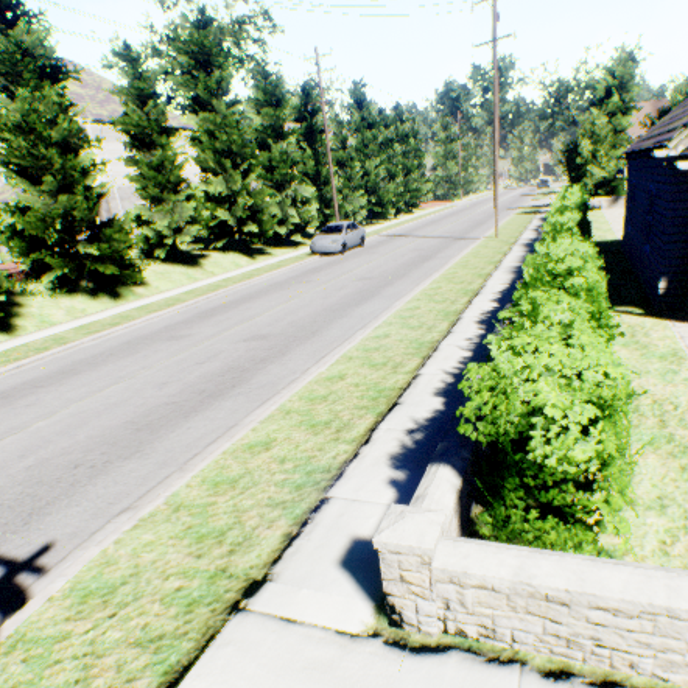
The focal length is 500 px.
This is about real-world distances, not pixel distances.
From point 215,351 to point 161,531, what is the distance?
7643 mm

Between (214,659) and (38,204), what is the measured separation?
66.1 feet

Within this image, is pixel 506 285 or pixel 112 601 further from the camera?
pixel 506 285

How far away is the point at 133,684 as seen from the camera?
11.6 feet

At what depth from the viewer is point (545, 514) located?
4.90m

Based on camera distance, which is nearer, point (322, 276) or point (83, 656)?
point (83, 656)

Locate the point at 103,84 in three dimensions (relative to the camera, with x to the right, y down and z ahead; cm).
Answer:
(-1518, -1623, 3455)

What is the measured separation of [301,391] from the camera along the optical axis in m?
8.93

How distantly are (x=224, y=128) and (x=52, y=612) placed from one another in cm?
2714

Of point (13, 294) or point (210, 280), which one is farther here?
point (210, 280)

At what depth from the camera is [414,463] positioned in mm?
6052

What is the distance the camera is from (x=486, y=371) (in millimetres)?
4368

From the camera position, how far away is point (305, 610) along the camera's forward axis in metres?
3.98

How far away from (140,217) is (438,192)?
205 feet

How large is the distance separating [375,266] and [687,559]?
20.0 meters

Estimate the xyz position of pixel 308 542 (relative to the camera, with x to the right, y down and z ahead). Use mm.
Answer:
(-347, 2009, 4847)

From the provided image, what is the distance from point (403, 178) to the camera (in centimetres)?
5882

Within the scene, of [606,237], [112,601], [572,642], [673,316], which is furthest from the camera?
[606,237]

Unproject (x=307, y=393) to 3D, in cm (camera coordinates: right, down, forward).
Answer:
(-63, 90, 882)

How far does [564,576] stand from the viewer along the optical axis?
307 centimetres

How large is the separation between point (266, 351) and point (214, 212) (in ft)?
61.1

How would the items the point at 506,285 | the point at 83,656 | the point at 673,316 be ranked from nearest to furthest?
1. the point at 83,656
2. the point at 673,316
3. the point at 506,285

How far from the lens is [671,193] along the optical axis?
415 inches
